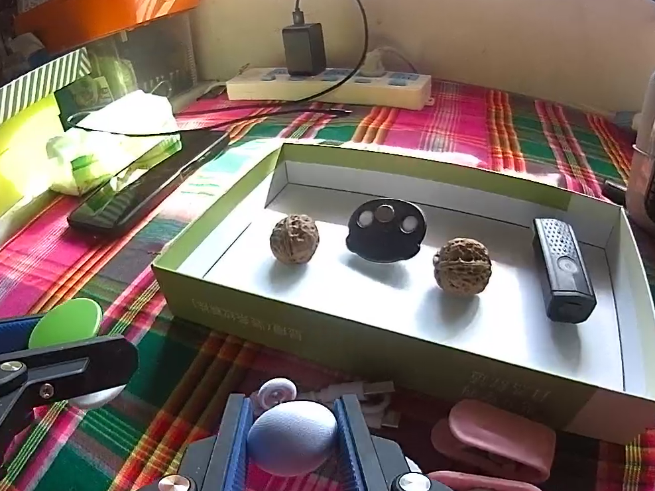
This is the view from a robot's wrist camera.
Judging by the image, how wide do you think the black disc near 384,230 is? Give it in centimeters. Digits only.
4.4
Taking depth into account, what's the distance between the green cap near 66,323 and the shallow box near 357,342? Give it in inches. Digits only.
4.5
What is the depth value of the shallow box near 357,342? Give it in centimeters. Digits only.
15.9
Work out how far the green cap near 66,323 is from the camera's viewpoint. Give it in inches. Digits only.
5.4
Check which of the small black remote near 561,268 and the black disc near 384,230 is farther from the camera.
black disc
